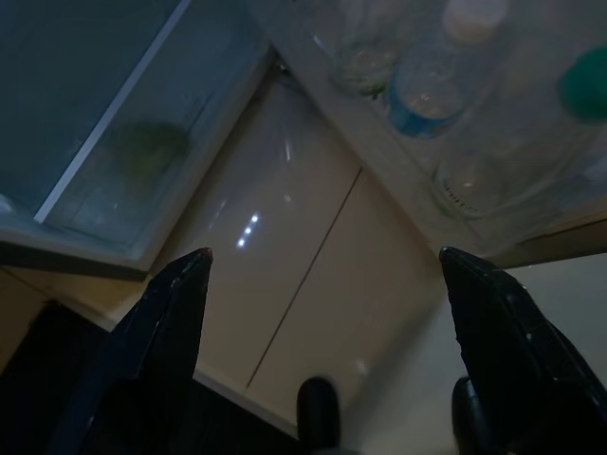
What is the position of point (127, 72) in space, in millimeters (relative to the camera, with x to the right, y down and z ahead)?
(-222, -196, 473)

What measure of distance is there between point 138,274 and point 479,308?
2.360ft

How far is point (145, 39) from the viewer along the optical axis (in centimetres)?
47.0

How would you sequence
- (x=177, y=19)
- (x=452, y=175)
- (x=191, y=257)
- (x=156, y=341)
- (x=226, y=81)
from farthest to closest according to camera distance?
(x=226, y=81), (x=177, y=19), (x=452, y=175), (x=191, y=257), (x=156, y=341)

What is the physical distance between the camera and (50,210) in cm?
45.9

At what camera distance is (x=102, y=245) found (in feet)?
1.918

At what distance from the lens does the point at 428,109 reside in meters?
0.248

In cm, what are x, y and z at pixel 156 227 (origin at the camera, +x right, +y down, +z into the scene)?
(-26.0, -0.1, 66.8)

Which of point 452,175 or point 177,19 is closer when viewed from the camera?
point 452,175

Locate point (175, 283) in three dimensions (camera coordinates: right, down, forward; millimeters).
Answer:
(-28, 12, 83)

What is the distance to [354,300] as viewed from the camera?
2.321ft

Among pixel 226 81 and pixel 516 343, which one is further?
pixel 226 81

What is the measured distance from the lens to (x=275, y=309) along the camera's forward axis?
27.81 inches

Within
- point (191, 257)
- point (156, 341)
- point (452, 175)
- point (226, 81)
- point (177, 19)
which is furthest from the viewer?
point (226, 81)

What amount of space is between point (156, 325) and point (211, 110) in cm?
65.2

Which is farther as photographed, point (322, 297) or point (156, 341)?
point (322, 297)

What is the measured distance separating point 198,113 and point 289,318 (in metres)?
0.398

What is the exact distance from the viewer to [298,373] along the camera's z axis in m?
0.688

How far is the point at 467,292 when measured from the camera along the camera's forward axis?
93mm

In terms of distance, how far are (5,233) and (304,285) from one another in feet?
1.517

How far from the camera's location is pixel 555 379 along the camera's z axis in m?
0.064

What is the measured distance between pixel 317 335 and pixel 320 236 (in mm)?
184

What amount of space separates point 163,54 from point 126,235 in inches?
12.15
